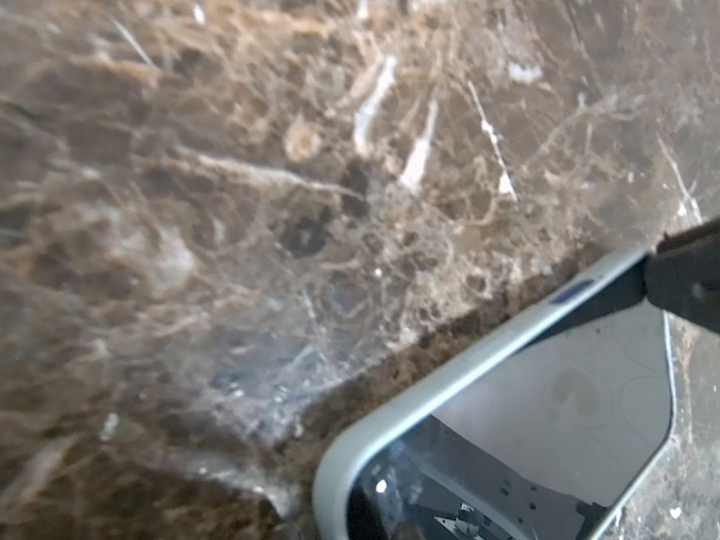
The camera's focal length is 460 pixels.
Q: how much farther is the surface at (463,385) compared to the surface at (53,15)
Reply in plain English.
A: 1.5 inches, approximately.
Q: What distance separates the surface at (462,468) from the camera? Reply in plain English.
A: I'd estimate 4.4 inches.
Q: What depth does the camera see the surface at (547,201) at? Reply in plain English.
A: Roughly 5.8 inches from the viewpoint.
